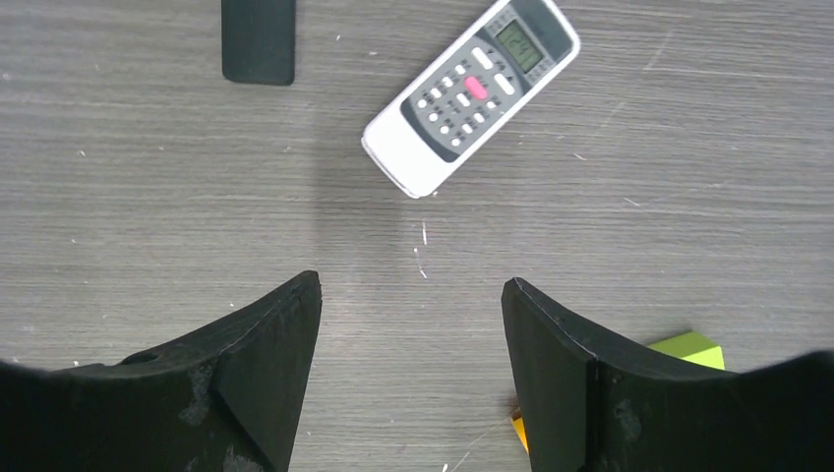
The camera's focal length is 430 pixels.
Question for the scene: gripper goes 0.3 m ahead in its facing direction — is the remote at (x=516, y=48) still beyond it? Answer yes or no.

no

State the distance between the gripper fingertips and the lime-green block at (x=690, y=346).

0.237 m

Is the gripper pointing at the remote tightly enough, meaning within 0.027 m? Answer yes or no.

no

